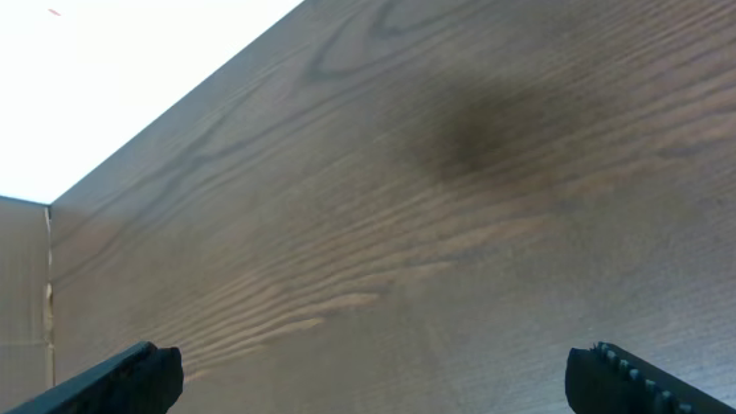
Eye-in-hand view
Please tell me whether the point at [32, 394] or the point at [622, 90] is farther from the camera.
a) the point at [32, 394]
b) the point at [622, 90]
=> a)
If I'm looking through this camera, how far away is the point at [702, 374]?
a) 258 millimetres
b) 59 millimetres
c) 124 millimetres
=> a)
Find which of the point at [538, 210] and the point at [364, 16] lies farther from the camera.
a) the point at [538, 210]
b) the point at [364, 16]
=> b)
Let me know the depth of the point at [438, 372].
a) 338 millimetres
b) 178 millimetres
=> a)
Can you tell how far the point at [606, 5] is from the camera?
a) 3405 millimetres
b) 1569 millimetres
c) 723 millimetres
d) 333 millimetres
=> d)
